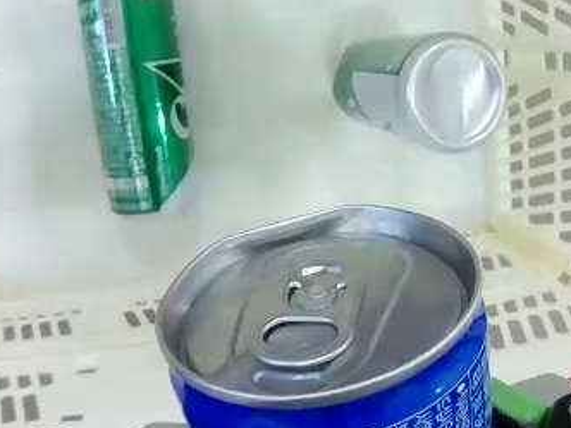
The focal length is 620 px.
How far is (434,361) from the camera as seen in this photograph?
87mm

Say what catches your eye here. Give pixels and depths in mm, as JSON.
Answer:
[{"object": "silver-topped can", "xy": [422, 86], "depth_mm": 249}, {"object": "blue can", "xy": [331, 392], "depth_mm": 84}, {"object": "green can", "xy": [135, 86], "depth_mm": 314}]

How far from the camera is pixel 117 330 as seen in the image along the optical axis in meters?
0.325

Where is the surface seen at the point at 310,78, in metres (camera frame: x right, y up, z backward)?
(0.015, 0.083, -0.373)

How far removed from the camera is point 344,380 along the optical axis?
0.283ft

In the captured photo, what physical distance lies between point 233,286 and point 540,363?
0.604ft

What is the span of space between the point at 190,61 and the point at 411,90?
0.162 metres

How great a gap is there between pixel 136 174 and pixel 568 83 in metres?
0.231

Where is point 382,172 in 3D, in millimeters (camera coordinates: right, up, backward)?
(62, 26, -393)

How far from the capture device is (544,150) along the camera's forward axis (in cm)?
32.7

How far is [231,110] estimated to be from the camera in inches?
14.65

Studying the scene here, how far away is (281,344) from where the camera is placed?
0.094m

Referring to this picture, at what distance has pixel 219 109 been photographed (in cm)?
37.1

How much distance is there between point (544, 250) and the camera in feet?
1.125

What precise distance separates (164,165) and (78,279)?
0.371ft

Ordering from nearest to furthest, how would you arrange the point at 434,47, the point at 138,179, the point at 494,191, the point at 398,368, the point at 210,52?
the point at 398,368, the point at 434,47, the point at 138,179, the point at 210,52, the point at 494,191

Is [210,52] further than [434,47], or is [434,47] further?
[210,52]

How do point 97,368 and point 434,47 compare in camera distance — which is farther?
point 97,368
